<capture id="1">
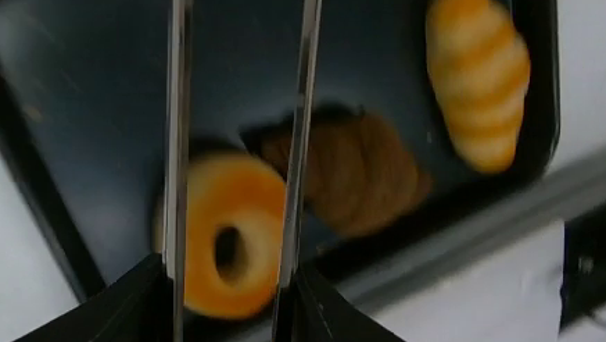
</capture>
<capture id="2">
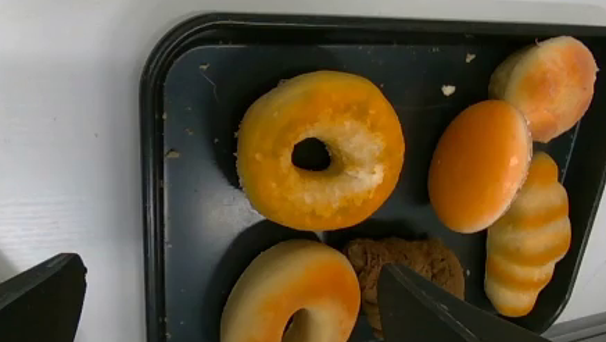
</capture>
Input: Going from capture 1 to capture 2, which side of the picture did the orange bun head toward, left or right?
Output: right
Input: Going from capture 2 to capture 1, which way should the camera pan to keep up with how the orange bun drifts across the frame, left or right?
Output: left
